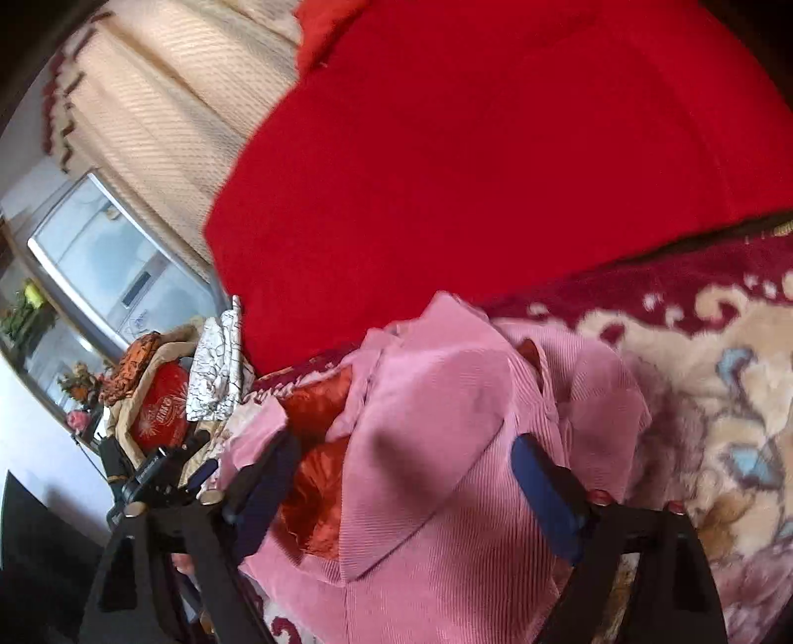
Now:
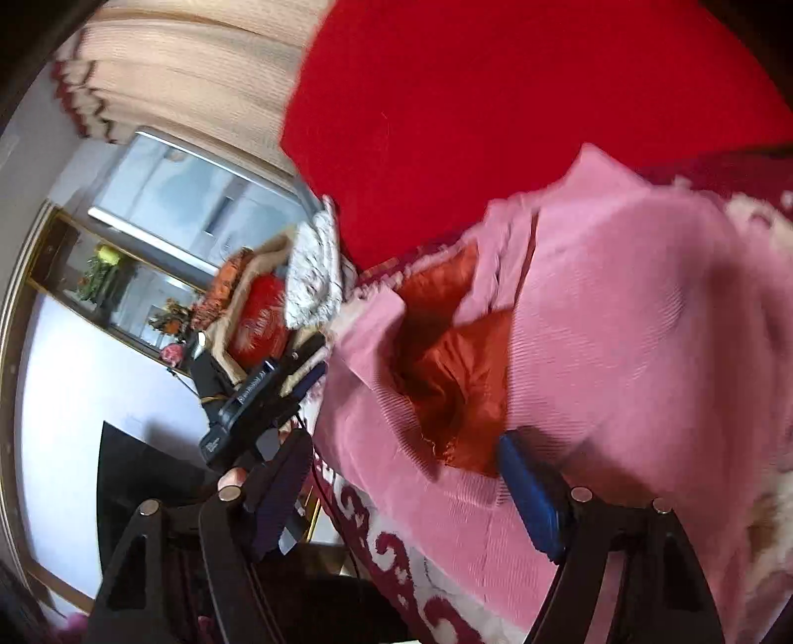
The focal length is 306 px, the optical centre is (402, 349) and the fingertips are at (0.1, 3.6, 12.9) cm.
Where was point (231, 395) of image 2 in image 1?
[131, 475]
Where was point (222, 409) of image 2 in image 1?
[124, 487]
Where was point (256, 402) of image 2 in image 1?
[153, 484]
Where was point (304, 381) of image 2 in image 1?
[198, 474]
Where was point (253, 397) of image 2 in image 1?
[148, 477]
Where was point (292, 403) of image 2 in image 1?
[189, 496]
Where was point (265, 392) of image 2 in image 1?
[161, 476]
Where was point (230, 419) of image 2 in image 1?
[130, 495]
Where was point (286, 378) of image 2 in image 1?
[183, 473]
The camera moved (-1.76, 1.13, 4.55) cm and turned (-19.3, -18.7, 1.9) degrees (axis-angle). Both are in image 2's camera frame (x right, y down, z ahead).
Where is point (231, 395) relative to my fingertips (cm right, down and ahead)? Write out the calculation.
In image 1: (131, 475)
Lens distortion: too large to triangulate
Depth ≈ 27.0 cm
Right of the camera ≈ -17.2 cm
Down from the camera ≈ 4.7 cm
From the fingertips = (right, down, depth) - fingertips = (-17.2, 4.7, 27.0) - (0.1, 3.6, 12.9) = (-17.3, 1.1, 14.1) cm
Between the fingers? no
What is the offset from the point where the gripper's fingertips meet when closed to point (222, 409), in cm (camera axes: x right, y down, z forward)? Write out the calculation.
In image 1: (124, 487)
Lens distortion: too large to triangulate
Depth ≈ 24.6 cm
Right of the camera ≈ -16.8 cm
Down from the camera ≈ 5.7 cm
From the fingertips = (right, down, depth) - fingertips = (-16.8, 5.7, 24.6) - (0.1, 3.6, 12.9) = (-16.9, 2.1, 11.7) cm
Between the fingers? no
